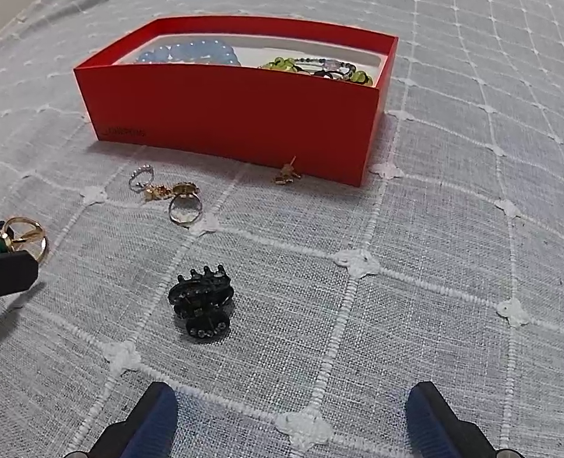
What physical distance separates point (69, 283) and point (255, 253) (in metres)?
0.086

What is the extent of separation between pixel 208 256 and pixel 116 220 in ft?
0.187

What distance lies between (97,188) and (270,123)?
102 millimetres

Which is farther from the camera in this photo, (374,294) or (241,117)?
(241,117)

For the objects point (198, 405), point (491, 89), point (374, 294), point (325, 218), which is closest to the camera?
point (198, 405)

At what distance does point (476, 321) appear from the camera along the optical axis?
0.128m

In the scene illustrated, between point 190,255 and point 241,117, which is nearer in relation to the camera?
point 190,255

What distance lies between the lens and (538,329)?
0.124 m

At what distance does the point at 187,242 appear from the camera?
155 mm

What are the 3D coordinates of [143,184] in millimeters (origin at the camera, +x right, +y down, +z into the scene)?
(-75, -26, 183)

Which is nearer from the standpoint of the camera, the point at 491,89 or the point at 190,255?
the point at 190,255

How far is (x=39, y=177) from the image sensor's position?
0.633 feet

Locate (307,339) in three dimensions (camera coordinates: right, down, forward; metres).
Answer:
(0.009, 0.039, 0.122)

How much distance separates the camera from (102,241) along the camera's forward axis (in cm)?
15.7

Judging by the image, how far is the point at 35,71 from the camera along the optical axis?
343 millimetres

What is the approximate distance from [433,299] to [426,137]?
12.6cm

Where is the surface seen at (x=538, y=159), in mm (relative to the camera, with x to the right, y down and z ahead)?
(192, -62, 218)

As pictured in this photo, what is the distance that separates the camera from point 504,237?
0.527 ft

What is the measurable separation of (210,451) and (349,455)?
4.4cm

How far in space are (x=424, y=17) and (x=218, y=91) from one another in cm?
50.6

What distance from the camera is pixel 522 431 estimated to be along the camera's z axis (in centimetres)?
9.4

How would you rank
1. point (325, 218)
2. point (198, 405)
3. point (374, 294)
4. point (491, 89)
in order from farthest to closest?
point (491, 89) > point (325, 218) > point (374, 294) > point (198, 405)

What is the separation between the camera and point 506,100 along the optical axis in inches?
11.27
